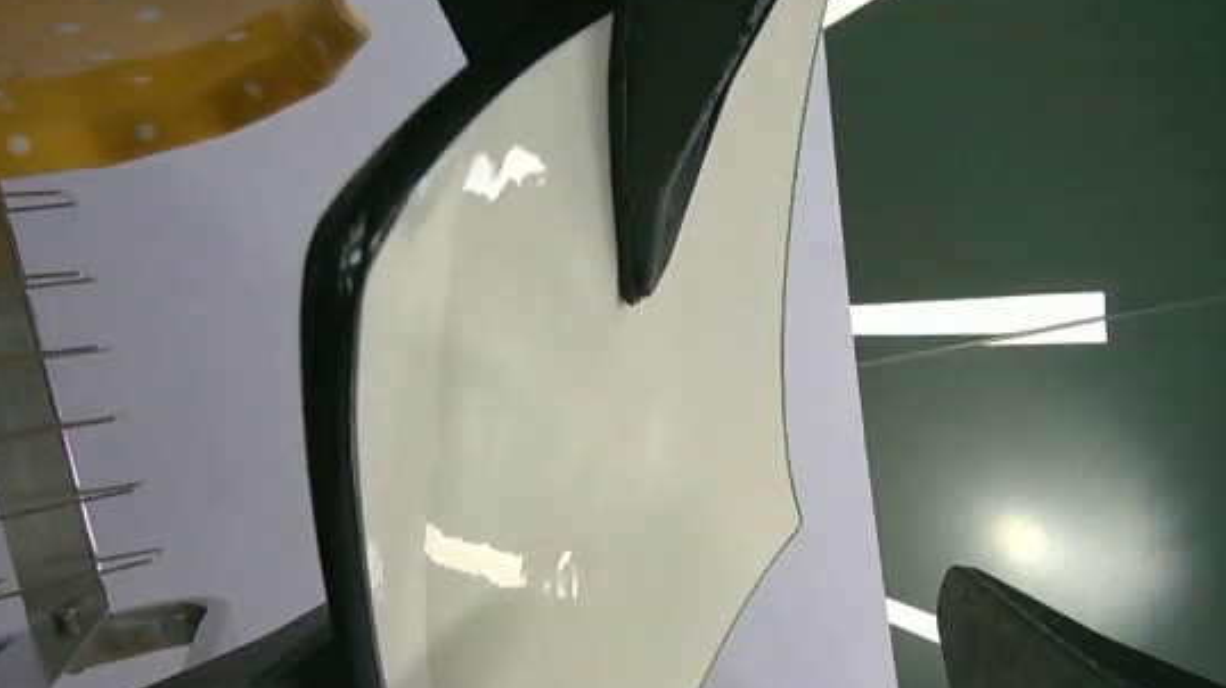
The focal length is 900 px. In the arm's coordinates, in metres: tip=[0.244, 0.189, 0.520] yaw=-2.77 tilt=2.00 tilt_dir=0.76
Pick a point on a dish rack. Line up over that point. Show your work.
Dish rack: pixel (5, 675)
Going straight down, the gripper lands at: (534, 630)
Gap right in the image ≈ -0.208 m
Gap up in the image ≈ 0.124 m (measured parallel to the ground, though from here the point appears below the landing spot)
Image right, in the arm's axes = (cos(yaw), sin(yaw)) = (cos(-2.77), sin(-2.77)) = (-0.932, -0.363)
Image up, in the arm's axes = (-sin(yaw), cos(yaw)) = (0.363, -0.932)
Move = gap right × image right + gap up × image up = -0.208 × (-0.932, -0.363) + 0.124 × (0.363, -0.932) = (0.239, -0.040) m
New position = tip + move = (0.244, 0.189) + (0.239, -0.040) = (0.483, 0.149) m
Distance to move = √(0.239² + (-0.040)²) = 0.242 m
Lined up before the move (within 0.02 m)? 0.242 ≥ 0.02, so no
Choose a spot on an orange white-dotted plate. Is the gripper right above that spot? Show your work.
Orange white-dotted plate: pixel (117, 37)
Going straight down, the gripper lands at: (534, 630)
Gap right in the image ≈ -0.239 m
Gap up in the image ≈ -0.073 m (measured parallel to the ground, though from here the point appears above the landing spot)
Image right, in the arm's axes = (cos(yaw), sin(yaw)) = (cos(-2.77), sin(-2.77)) = (-0.932, -0.363)
Image up, in the arm's axes = (-sin(yaw), cos(yaw)) = (0.363, -0.932)
Move = gap right × image right + gap up × image up = -0.239 × (-0.932, -0.363) + (-0.073) × (0.363, -0.932) = (0.196, 0.155) m
New position = tip + move = (0.244, 0.189) + (0.196, 0.155) = (0.440, 0.344) m
Distance to move = √(0.196² + 0.155²) = 0.250 m
Lined up (within 0.02 m)? 0.250 ≥ 0.02, so no
